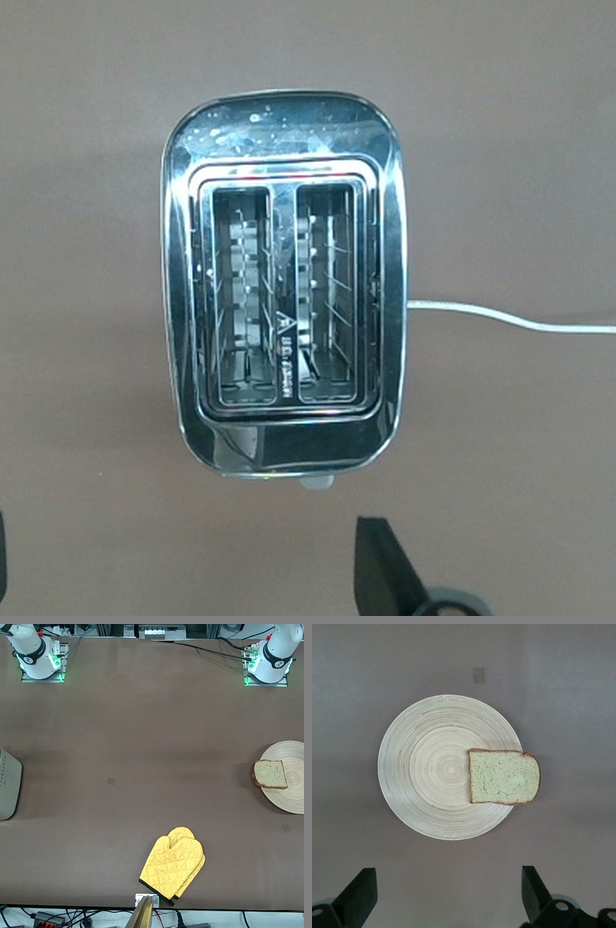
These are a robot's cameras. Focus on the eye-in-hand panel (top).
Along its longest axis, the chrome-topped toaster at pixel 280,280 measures 9.7 inches.
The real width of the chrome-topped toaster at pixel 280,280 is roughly 6.1 inches.
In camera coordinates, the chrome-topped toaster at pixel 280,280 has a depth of 14.9 inches.
